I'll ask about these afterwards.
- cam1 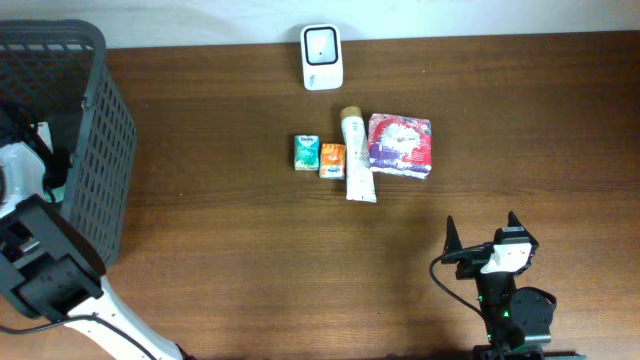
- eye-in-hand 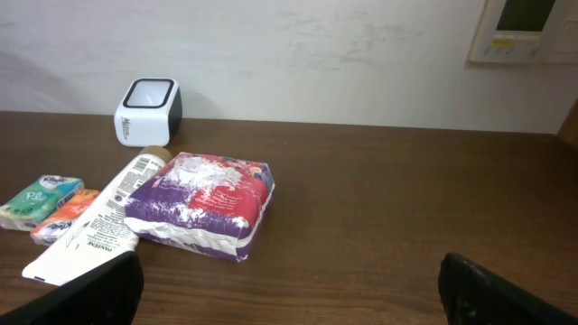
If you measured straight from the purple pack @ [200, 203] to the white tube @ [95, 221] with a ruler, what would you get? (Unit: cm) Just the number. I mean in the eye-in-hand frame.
10.9
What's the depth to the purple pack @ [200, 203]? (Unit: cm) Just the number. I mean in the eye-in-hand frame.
28.3
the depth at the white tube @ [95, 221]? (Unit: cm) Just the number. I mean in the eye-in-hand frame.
28.8
